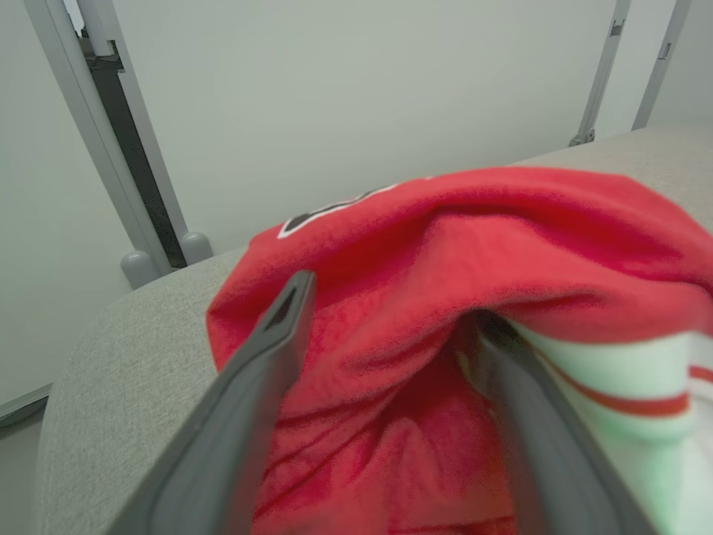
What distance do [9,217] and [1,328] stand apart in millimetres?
158

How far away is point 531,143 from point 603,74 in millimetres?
277

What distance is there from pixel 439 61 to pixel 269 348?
686 mm

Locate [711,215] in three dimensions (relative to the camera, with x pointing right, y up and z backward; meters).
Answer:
(0.327, 0.048, -0.296)

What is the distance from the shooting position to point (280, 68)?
0.509 meters

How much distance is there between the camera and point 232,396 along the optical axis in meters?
0.072

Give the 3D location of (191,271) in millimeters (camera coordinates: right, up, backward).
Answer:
(-144, -4, -330)

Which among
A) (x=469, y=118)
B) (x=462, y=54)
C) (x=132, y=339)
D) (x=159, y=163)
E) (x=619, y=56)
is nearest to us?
(x=132, y=339)

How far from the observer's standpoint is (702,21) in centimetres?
64.6

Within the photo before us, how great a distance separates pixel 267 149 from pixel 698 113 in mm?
927

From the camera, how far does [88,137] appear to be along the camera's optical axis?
1.450ft

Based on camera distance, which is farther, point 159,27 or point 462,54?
point 462,54

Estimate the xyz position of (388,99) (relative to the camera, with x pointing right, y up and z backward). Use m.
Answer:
(0.054, 0.289, -0.617)

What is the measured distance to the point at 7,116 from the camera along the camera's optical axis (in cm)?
39.2

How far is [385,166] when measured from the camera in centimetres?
69.6

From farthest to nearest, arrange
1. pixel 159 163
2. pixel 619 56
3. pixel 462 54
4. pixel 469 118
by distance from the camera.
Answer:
pixel 619 56 → pixel 469 118 → pixel 462 54 → pixel 159 163

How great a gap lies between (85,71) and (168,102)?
0.282ft

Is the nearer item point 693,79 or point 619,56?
point 693,79

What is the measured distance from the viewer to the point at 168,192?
52.3cm

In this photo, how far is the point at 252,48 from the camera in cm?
47.9

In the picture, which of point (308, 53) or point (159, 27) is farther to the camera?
point (308, 53)

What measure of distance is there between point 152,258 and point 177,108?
219mm

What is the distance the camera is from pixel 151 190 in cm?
51.4
